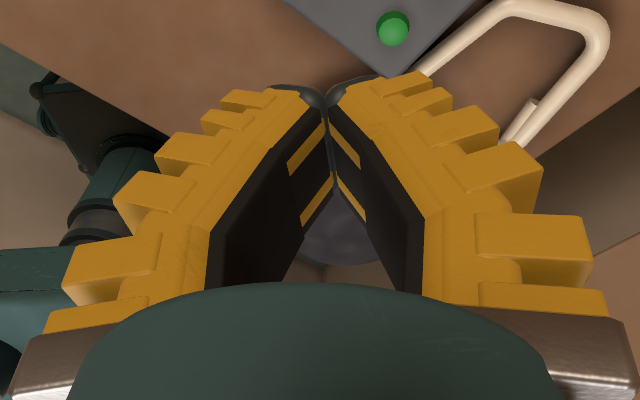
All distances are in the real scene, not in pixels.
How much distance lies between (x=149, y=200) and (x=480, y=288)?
60mm

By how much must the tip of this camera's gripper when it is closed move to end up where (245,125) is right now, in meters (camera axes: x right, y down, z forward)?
(-0.019, -0.005, -0.016)

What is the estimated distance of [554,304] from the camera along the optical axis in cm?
6.0

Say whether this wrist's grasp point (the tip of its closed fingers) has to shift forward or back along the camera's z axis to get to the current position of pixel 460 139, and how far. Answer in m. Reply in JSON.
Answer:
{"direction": "back", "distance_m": 0.030}

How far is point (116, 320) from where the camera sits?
68 millimetres

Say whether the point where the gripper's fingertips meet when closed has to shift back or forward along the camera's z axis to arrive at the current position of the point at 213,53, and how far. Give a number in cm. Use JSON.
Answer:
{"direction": "forward", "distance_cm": 39.1}

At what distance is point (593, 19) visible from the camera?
43.8 cm

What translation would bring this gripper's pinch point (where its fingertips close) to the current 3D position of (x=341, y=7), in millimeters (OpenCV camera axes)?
(18, -172, 321)

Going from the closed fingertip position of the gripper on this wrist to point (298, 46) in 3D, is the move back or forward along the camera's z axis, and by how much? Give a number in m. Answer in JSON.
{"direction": "forward", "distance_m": 0.380}

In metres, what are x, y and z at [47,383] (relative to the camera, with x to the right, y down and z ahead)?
(-0.036, 0.024, 0.060)

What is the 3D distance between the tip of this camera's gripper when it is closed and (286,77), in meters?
0.43

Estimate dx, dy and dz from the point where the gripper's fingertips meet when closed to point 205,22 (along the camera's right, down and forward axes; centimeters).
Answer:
(-12.3, -17.5, 36.6)

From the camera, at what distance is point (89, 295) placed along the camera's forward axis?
0.08m

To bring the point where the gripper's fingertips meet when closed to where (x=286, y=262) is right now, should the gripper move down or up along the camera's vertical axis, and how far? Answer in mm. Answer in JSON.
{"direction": "down", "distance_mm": 27}

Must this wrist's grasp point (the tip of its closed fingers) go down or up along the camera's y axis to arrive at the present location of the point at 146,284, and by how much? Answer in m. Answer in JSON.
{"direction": "down", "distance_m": 0.025}

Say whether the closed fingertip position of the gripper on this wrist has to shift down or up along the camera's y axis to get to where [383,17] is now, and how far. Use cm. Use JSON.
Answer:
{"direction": "up", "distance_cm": 16.2}

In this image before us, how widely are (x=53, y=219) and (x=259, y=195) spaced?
5.090 ft

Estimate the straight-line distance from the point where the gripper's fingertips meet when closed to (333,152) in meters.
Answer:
0.001

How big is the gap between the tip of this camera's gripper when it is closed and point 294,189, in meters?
0.02

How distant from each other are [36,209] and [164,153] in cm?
154.4
